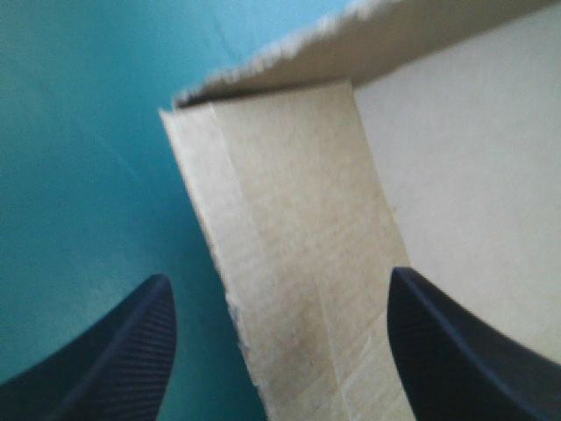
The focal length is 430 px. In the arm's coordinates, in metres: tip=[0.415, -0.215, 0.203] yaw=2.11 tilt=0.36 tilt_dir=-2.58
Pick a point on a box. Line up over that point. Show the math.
Box: at (394, 129)
Spot straight below the gripper: (281, 242)
Gap right in the picture ≈ 0.063 m
Gap up in the picture ≈ 0.061 m
Picture right, in the arm's axes = (cos(yaw), sin(yaw)) = (cos(2.11), sin(2.11)) = (-0.513, 0.858)
Picture up, in the arm's axes = (-sin(yaw), cos(yaw)) = (-0.858, -0.513)
Move = gap right * picture right + gap up * picture up = 0.063 * (-0.513, 0.858) + 0.061 * (-0.858, -0.513) = (-0.085, 0.023) m
Goal = tip + move = (0.415, -0.215) + (-0.085, 0.023) = (0.330, -0.192) m
Distance to move = sqrt((-0.085)^2 + 0.023^2) = 0.088 m
Lined up to begin with (within 0.02 m)? 0.088 >= 0.02, so no
